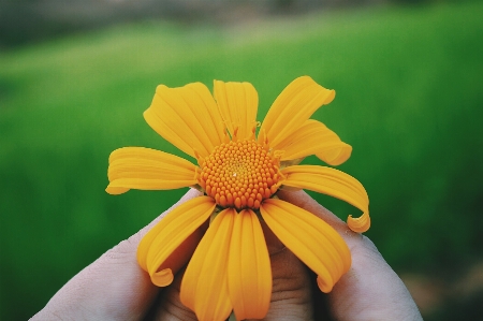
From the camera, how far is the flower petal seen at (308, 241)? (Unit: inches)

The camera is 8.8 in from the flower petal seen at (308, 241).

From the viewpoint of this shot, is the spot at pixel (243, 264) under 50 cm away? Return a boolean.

True

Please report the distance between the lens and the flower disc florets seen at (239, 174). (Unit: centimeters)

It's roughly 23.4 cm from the lens.

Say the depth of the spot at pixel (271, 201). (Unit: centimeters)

It's roughly 23.4 cm from the lens.

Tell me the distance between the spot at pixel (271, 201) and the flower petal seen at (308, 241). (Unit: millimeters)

Somewhere around 19 mm.

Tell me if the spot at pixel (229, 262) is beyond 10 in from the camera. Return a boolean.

False

